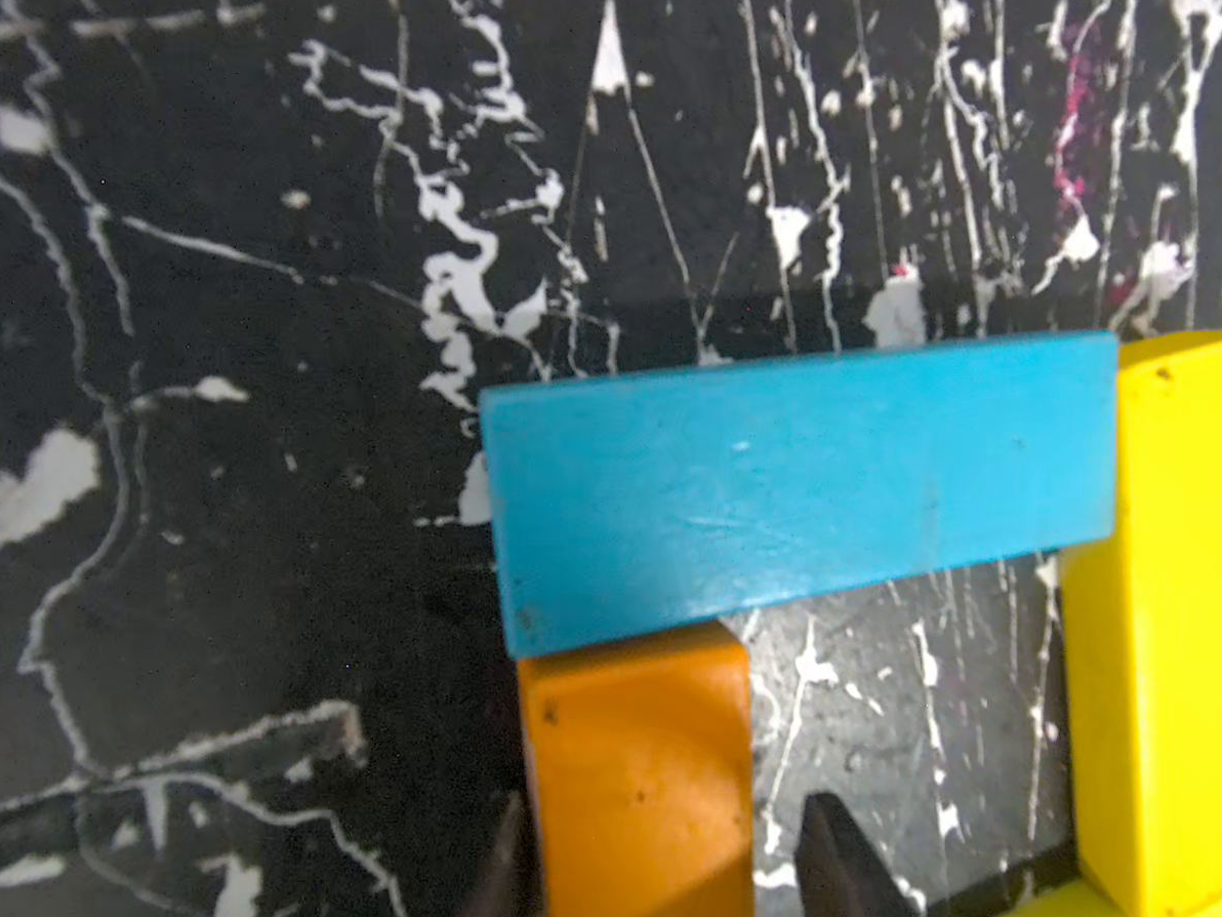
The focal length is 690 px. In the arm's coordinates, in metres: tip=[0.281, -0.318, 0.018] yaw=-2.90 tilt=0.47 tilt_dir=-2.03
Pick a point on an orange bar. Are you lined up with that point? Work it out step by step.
Orange bar: at (642, 841)
Where the gripper would land: (671, 832)
Offset right in the picture ≈ -0.008 m
Offset up in the picture ≈ 0.010 m
Picture right, in the arm's axes = (cos(yaw), sin(yaw)) = (cos(-2.90), sin(-2.90)) = (-0.971, -0.239)
Picture up, in the arm's axes = (-sin(yaw), cos(yaw)) = (0.239, -0.971)
Move = offset right × picture right + offset up × picture up = -0.008 × (-0.971, -0.239) + 0.010 × (0.239, -0.971) = (0.010, -0.008) m
Target = tip + move = (0.281, -0.318) + (0.010, -0.008) = (0.291, -0.326) m
Length of the move = √(0.010² + (-0.008)²) = 0.013 m
Lined up (within 0.02 m)? 0.013 < 0.02, so yes
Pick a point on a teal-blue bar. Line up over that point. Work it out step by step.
Teal-blue bar: at (799, 478)
Where the gripper would land: (671, 832)
Offset right in the picture ≈ 0.015 m
Offset up in the picture ≈ 0.047 m
Picture right, in the arm's axes = (cos(yaw), sin(yaw)) = (cos(-2.90), sin(-2.90)) = (-0.971, -0.239)
Picture up, in the arm's axes = (-sin(yaw), cos(yaw)) = (0.239, -0.971)
Move = offset right × picture right + offset up × picture up = 0.015 × (-0.971, -0.239) + 0.047 × (0.239, -0.971) = (-0.003, -0.049) m
Target = tip + move = (0.281, -0.318) + (-0.003, -0.049) = (0.278, -0.367) m
Length of the move = √((-0.003)² + (-0.049)²) = 0.049 m
Lined up to begin with (within 0.02 m)? 0.049 ≥ 0.02, so no
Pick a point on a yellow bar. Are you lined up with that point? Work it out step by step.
Yellow bar: at (1173, 608)
Where the gripper would land: (671, 832)
Offset right in the picture ≈ 0.077 m
Offset up in the picture ≈ 0.025 m
Picture right, in the arm's axes = (cos(yaw), sin(yaw)) = (cos(-2.90), sin(-2.90)) = (-0.971, -0.239)
Picture up, in the arm's axes = (-sin(yaw), cos(yaw)) = (0.239, -0.971)
Move = offset right × picture right + offset up × picture up = 0.077 × (-0.971, -0.239) + 0.025 × (0.239, -0.971) = (-0.069, -0.043) m
Target = tip + move = (0.281, -0.318) + (-0.069, -0.043) = (0.212, -0.361) m
Length of the move = √((-0.069)² + (-0.043)²) = 0.081 m
Lined up (within 0.02 m)? 0.081 ≥ 0.02, so no
